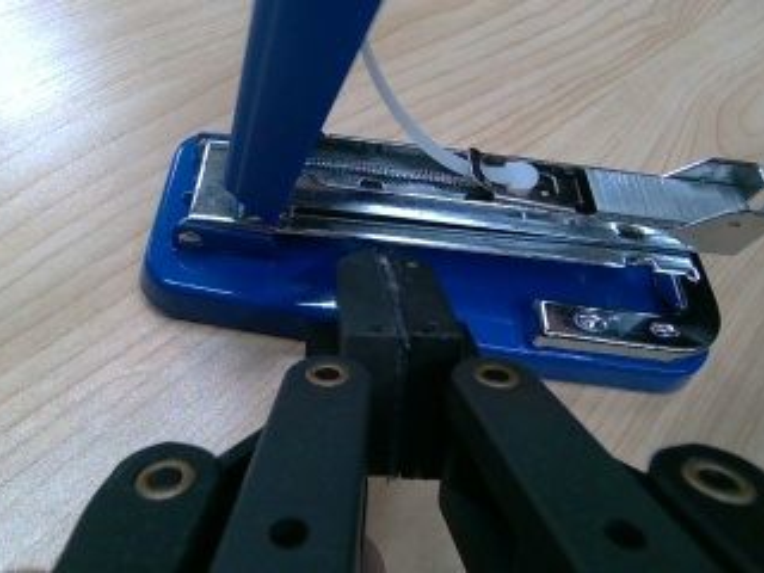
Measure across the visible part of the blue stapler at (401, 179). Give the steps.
Real size ≈ 13.0 cm
Endpoints: (183, 143), (753, 238)
Size in the image = √((753 - 183)² + (238 - 143)²) = 578 px
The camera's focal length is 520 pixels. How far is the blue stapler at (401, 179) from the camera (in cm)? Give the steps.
Depth = focal length · real size / size in the image = 520 · 13.0 / 578 = 11.7 cm
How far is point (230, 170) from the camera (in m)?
0.094
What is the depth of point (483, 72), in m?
0.185
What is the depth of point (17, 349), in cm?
10.5
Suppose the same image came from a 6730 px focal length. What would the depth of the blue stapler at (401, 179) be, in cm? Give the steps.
Depth = focal length · real size / size in the image = 6730 · 13.0 / 578 = 151.4 cm
